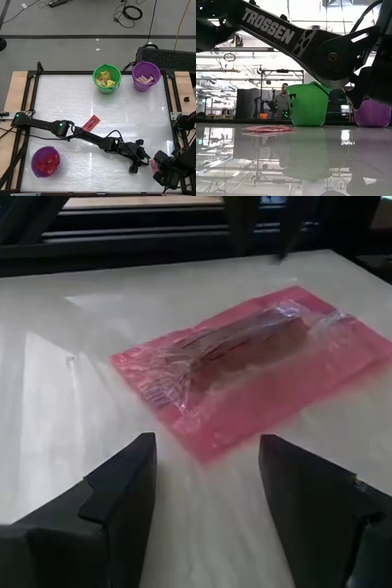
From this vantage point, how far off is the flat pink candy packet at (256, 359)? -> about 156 mm
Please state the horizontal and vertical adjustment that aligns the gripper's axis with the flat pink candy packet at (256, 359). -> right 24 mm; up 17 mm
